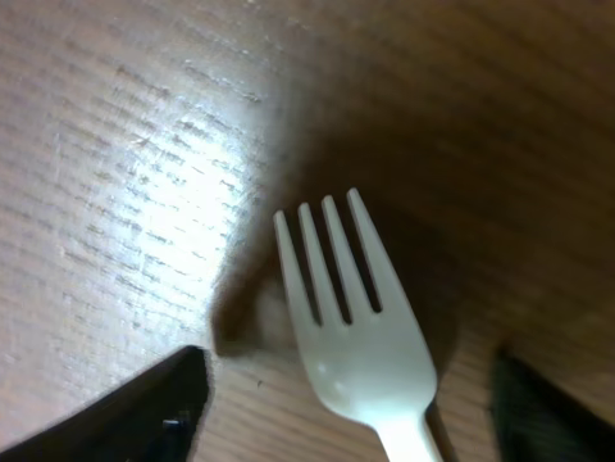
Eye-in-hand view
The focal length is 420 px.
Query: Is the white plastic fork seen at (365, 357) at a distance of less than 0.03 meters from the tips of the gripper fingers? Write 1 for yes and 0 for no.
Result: 1
